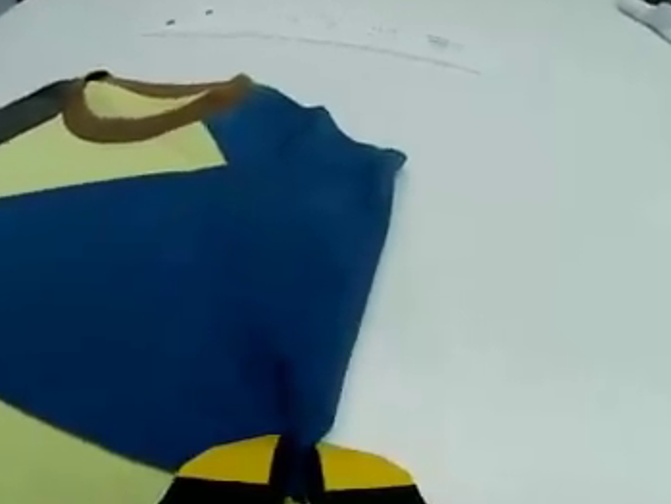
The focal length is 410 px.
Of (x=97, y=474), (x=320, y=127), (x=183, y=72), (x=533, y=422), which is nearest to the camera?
(x=97, y=474)

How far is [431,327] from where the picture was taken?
0.477 ft

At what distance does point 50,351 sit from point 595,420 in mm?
211

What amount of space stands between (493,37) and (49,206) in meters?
0.349

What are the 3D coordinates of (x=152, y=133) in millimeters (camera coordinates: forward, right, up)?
(197, -97, 65)

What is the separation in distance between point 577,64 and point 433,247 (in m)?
0.270

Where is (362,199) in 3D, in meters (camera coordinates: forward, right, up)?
(0.168, 0.011, 0.022)

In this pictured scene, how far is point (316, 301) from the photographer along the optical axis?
0.457 ft

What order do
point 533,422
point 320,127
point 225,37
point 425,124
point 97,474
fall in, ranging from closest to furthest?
point 97,474, point 533,422, point 320,127, point 425,124, point 225,37

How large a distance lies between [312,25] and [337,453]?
0.984ft

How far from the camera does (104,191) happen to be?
170 mm

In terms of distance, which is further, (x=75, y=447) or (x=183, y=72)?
(x=183, y=72)

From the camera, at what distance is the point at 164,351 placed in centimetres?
12.8

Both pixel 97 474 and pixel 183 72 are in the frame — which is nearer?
pixel 97 474

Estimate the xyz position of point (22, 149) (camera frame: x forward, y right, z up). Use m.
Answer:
(0.195, -0.197, 0.067)

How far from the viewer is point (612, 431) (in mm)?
120

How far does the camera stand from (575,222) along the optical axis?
17.9 cm

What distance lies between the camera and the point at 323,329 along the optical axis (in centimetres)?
13.3

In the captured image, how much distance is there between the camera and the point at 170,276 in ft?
0.470

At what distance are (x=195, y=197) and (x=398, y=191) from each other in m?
0.091

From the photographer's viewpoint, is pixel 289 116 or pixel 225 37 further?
pixel 225 37

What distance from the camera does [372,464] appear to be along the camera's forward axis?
0.092 m

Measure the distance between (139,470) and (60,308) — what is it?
0.072 m
